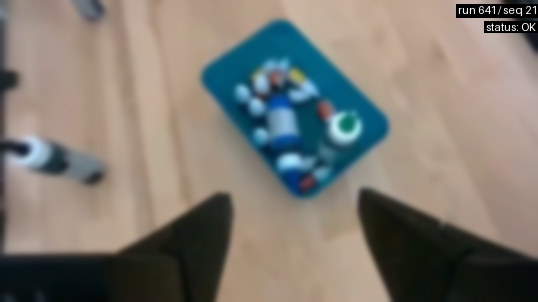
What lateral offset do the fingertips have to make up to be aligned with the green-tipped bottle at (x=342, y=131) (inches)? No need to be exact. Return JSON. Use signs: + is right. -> {"right_in": 2}
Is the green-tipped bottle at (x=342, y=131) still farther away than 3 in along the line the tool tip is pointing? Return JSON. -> {"answer": true}
